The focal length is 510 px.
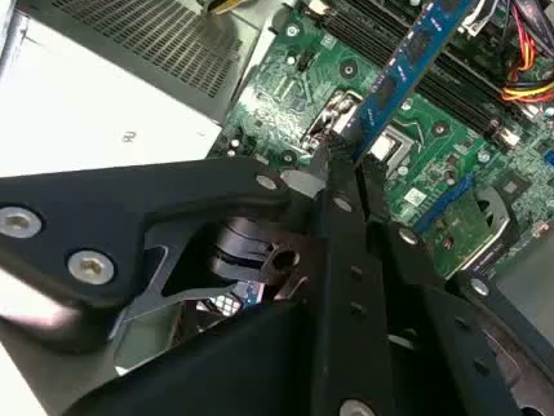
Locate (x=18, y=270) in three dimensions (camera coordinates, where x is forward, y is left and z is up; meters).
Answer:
(0.069, 0.034, -0.008)

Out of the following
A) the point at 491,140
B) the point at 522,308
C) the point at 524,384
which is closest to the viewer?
the point at 524,384

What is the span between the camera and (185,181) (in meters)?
0.103

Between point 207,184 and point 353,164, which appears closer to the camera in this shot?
point 207,184

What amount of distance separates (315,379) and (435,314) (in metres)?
0.035

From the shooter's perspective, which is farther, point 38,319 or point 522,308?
point 522,308

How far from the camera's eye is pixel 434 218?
14.24 inches

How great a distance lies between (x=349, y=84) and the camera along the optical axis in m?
0.330

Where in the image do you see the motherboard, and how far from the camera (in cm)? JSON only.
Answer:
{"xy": [323, 71], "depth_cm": 32.7}

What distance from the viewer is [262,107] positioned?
1.128ft

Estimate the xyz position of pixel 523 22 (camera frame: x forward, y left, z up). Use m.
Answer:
(0.253, -0.126, 0.095)

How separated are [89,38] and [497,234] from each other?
0.790 ft

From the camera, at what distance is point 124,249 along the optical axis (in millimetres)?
80

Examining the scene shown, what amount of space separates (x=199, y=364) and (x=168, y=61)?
17.4 cm

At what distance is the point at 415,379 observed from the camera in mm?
85

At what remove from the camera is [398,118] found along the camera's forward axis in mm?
337

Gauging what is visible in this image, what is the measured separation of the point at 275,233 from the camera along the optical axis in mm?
115

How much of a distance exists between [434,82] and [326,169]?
208mm
